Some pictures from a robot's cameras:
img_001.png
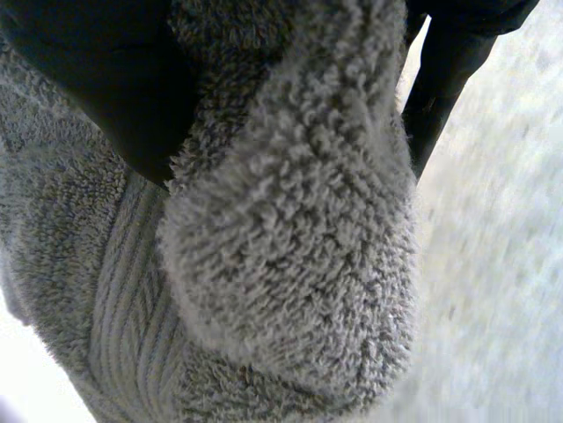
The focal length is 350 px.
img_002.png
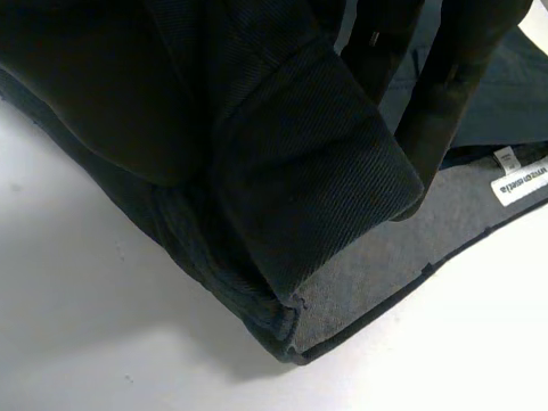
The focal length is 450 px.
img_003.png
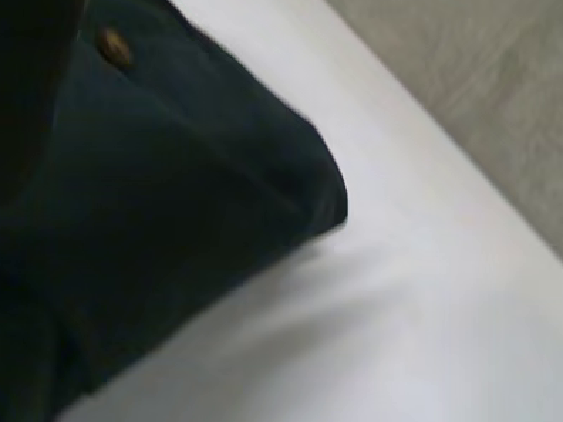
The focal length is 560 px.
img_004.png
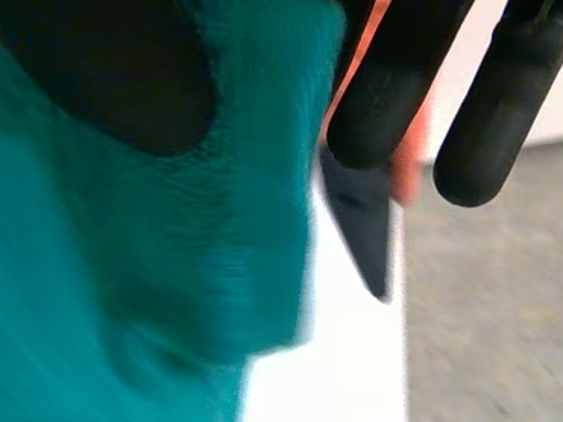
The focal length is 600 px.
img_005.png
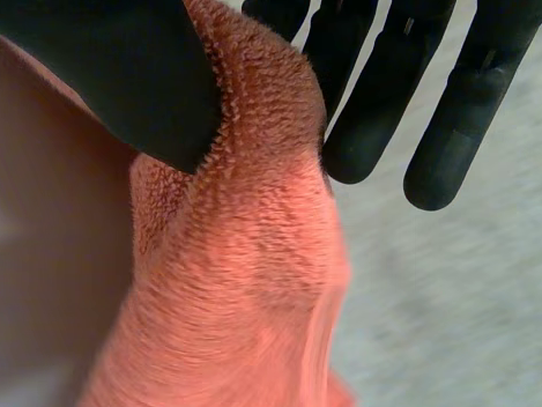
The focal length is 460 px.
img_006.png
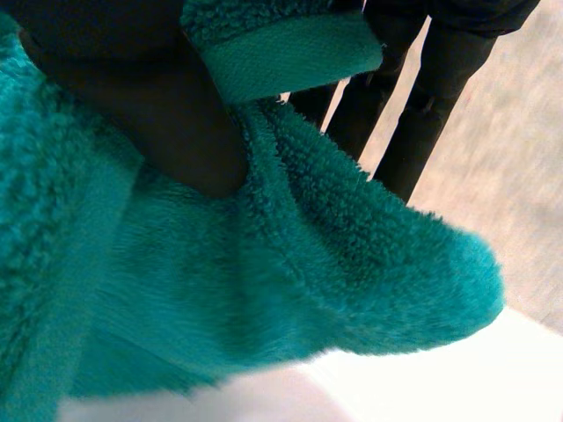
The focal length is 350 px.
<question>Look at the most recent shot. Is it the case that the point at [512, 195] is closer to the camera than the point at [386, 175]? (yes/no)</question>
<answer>no</answer>
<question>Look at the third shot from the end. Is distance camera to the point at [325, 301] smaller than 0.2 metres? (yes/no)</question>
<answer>no</answer>
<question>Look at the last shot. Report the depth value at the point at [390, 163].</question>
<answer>0.135 metres</answer>
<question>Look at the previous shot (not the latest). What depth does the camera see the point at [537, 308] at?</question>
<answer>0.458 metres</answer>
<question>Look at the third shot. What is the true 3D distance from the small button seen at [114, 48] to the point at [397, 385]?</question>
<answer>0.206 metres</answer>
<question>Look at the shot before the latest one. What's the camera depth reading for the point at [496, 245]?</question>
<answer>0.463 metres</answer>
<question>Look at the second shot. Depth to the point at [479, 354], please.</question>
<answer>0.211 metres</answer>
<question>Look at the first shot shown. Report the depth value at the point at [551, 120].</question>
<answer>0.529 metres</answer>
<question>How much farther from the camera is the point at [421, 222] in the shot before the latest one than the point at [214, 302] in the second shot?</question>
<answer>0.328 metres</answer>
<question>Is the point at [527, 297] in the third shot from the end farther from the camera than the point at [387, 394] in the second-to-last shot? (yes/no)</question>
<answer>yes</answer>
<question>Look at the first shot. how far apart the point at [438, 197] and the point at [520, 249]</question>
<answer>0.134 metres</answer>
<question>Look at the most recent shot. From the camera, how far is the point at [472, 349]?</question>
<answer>0.376 metres</answer>
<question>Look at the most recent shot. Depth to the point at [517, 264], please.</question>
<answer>0.522 metres</answer>
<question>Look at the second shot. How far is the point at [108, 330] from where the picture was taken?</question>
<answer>0.125 metres</answer>
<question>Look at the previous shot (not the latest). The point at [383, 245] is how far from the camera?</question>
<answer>0.482 metres</answer>
